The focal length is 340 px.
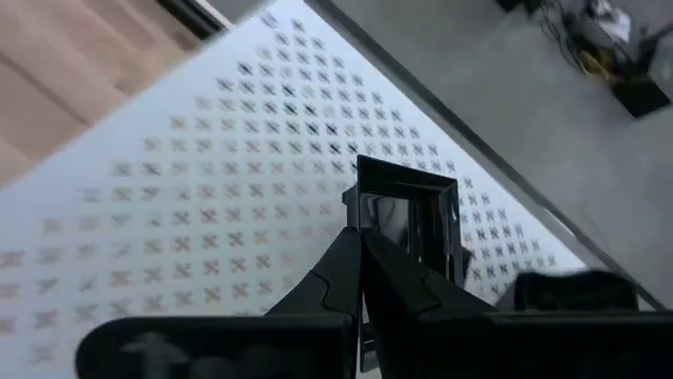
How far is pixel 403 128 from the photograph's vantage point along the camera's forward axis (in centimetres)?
21.3

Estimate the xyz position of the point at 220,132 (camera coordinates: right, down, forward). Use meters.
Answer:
(-0.056, -0.027, 0.168)

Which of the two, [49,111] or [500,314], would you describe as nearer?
[500,314]

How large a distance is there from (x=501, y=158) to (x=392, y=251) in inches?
73.13

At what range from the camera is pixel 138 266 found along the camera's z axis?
13.8cm

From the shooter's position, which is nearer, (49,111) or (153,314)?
(153,314)

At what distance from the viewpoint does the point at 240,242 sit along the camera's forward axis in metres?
0.16

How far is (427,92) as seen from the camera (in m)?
1.69

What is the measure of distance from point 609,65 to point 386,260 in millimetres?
3079

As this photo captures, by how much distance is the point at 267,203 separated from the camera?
0.17 m

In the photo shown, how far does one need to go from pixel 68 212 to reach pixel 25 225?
1.4 centimetres

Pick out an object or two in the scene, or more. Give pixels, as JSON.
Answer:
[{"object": "small matte black square plate", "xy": [405, 215]}]

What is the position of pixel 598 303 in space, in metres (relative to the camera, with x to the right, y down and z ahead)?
(0.146, 0.065, 0.188)

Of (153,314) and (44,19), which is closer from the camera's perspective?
(153,314)

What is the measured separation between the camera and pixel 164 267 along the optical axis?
0.14 meters

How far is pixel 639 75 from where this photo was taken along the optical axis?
2.26 m

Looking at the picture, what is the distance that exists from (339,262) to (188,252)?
93 millimetres

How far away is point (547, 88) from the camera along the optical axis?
2.09 m
